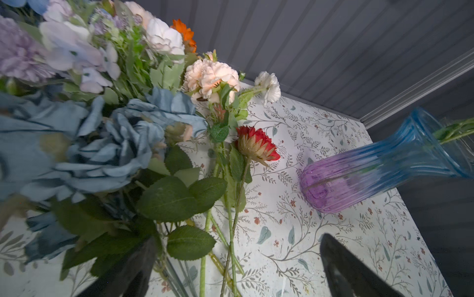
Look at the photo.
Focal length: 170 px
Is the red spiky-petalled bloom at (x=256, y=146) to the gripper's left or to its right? Right.
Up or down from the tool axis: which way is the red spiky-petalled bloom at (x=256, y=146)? Down.
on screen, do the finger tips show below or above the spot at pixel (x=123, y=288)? Above.
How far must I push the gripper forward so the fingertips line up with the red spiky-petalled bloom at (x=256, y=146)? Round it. 20 cm.
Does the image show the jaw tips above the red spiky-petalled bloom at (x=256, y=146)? No.
